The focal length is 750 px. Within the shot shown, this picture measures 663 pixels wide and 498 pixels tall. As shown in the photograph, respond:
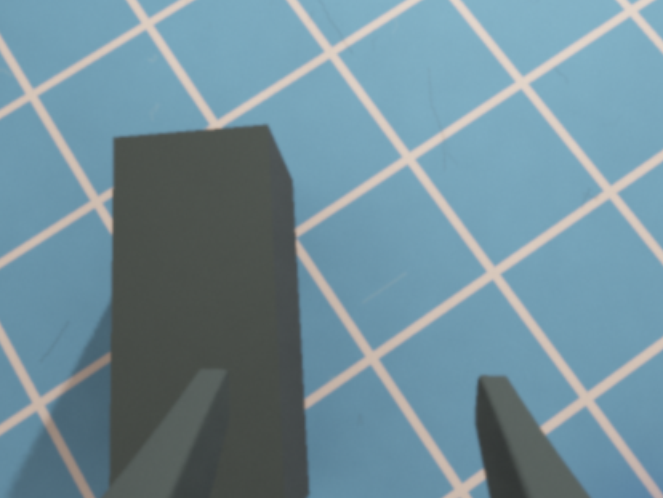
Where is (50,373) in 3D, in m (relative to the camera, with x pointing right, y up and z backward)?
(-0.090, -0.040, -0.248)

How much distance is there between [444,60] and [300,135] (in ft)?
0.188

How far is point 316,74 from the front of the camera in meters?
0.261

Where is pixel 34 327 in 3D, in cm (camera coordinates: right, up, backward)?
(-9.7, -2.5, -25.1)

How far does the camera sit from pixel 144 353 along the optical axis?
193 millimetres

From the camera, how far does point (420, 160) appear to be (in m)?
0.252

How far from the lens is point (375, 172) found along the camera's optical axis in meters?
0.252

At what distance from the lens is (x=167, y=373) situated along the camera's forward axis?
0.627 feet

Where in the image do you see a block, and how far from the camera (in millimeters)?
(210, 306), 194 millimeters

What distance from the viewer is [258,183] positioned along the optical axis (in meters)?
0.199

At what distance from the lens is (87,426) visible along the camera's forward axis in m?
0.243

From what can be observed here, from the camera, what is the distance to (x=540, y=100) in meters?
0.253
